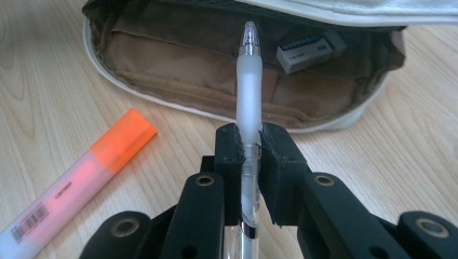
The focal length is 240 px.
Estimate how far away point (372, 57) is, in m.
0.146
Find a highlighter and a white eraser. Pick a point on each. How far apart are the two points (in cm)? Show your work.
Highlighter: pixel (81, 178), depth ≈ 14.7 cm
White eraser: pixel (310, 51), depth ≈ 14.8 cm
Gap across the image ≈ 16.5 cm
Depth gap = 14.8 - 14.7 = 0.1 cm
Total distance = √(gap across the image² + depth gap²) = √(16.5² + 0.1²) = 16.5 cm
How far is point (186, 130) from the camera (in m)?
0.166
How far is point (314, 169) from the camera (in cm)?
14.8
